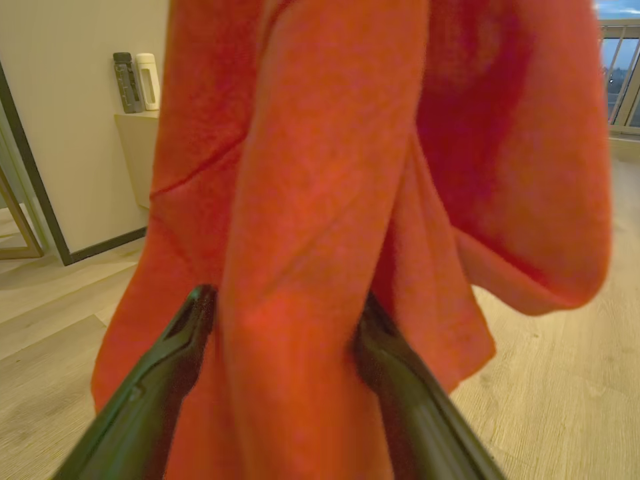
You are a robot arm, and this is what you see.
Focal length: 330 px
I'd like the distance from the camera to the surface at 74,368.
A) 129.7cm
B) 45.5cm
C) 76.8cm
C
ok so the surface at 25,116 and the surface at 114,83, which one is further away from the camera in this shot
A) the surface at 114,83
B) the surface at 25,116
A
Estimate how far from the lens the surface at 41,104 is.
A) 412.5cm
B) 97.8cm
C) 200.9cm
B
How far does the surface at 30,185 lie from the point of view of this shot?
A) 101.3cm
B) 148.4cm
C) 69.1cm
A
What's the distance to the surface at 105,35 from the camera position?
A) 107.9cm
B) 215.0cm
A
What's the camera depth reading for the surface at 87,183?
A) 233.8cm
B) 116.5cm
B
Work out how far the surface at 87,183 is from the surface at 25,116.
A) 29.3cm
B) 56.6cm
A
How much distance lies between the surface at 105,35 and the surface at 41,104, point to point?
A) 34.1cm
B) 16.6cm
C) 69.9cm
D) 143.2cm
A
